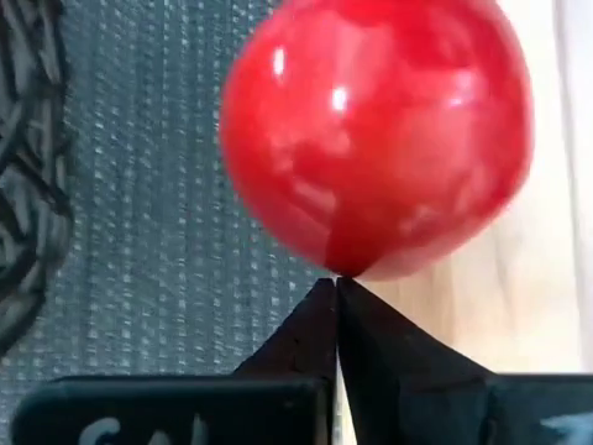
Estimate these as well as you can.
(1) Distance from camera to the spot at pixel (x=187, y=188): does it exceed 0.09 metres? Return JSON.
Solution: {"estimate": true}
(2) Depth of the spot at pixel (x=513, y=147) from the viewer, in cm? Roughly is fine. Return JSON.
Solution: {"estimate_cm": 9}
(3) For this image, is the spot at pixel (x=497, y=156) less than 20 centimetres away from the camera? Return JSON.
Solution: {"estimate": true}
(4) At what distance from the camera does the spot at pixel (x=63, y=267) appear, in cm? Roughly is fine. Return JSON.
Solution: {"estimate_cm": 16}
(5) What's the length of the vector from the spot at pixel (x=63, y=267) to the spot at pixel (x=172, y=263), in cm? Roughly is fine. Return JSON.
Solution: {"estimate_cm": 5}
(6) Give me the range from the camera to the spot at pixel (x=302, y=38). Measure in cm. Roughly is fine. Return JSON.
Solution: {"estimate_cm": 8}
